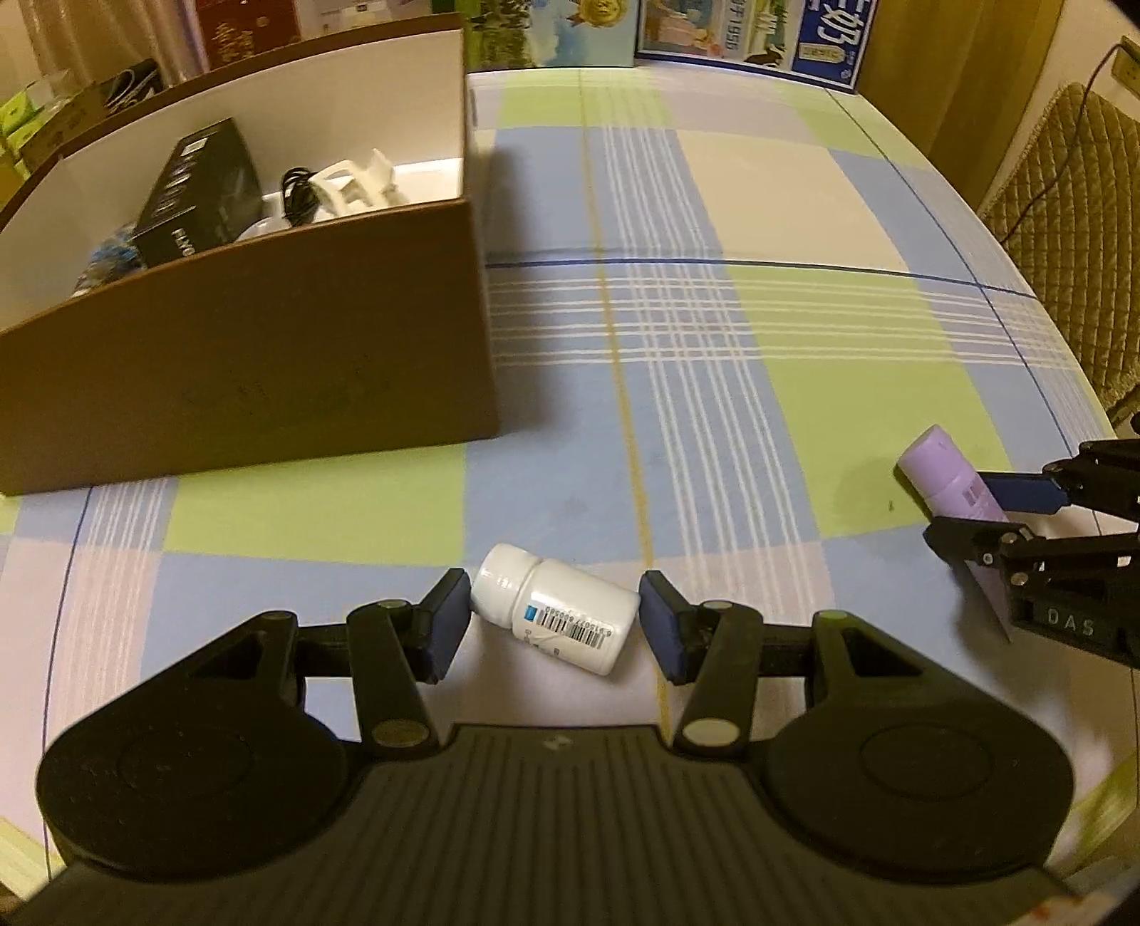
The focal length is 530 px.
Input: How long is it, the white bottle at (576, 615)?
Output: 4.5 cm
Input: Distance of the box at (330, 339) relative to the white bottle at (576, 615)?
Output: 11.5 cm
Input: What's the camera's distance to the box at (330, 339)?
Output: 16.0 cm
